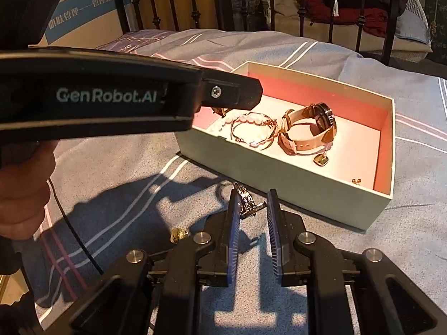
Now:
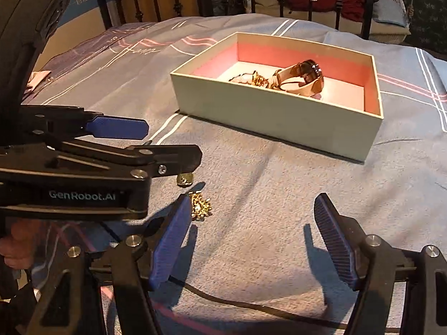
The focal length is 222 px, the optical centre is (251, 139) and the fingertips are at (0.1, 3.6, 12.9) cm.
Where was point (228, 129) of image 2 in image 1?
[227, 181]
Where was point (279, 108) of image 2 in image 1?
[281, 175]
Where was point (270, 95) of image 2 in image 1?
[272, 161]
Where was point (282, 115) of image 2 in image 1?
[284, 180]
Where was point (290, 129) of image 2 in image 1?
[291, 194]
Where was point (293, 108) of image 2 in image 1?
[296, 178]
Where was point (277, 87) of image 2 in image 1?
[285, 134]
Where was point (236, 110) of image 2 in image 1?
[236, 167]
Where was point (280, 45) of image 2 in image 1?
[293, 80]
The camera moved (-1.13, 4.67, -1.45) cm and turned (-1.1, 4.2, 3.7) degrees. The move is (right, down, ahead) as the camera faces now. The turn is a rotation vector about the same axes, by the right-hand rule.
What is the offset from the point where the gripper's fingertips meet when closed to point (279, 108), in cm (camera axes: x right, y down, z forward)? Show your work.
Match in image 1: (281, 175)
Lens distortion: small
With the camera's turn undone = (281, 175) rotated by (1.1, -4.2, -3.7) degrees = (267, 169)
Disparity in y = 169 - 108 = 61 px
Pixels from centre = 169 - 139 = 30 px
Depth = (focal length * move down - pixels from centre * move ahead) / disparity = (222 * 4.67 - 30 * (-1.45)) / 61 = (1036.74 - (-43.5)) / 61 = 1080.24 / 61 = 17.7 cm
Right of the camera = (x - centre x) * depth / focal length = (279 - 251) * 17.7 / 222 = 2.2 cm
Down from the camera = (y - centre y) * depth / focal length = (108 - 139) * 17.7 / 222 = -2.5 cm
From the fingertips = (right, down, depth) - fingertips = (2.2, -2.5, 17.7) - (0.1, 3.6, 12.9) = (2.1, -6.1, 4.8) cm
Would closing now pinch that exact spot? no
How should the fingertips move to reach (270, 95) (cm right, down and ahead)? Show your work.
Match in image 1: (272, 161)
Lens distortion: small
With the camera's turn undone = (272, 161) rotated by (1.1, -4.2, -3.7) degrees = (257, 156)
Disparity in y = 156 - 95 = 61 px
Pixels from centre = 156 - 139 = 17 px
Depth = (focal length * move down - pixels from centre * move ahead) / disparity = (222 * 4.67 - 17 * (-1.45)) / 61 = (1036.74 - (-24.65)) / 61 = 1061.39 / 61 = 17.4 cm
Right of the camera = (x - centre x) * depth / focal length = (270 - 251) * 17.4 / 222 = 1.5 cm
Down from the camera = (y - centre y) * depth / focal length = (95 - 139) * 17.4 / 222 = -3.4 cm
From the fingertips = (right, down, depth) - fingertips = (1.5, -3.4, 17.4) - (0.1, 3.6, 12.9) = (1.4, -7.0, 4.5) cm
Would closing now pinch that exact spot? no
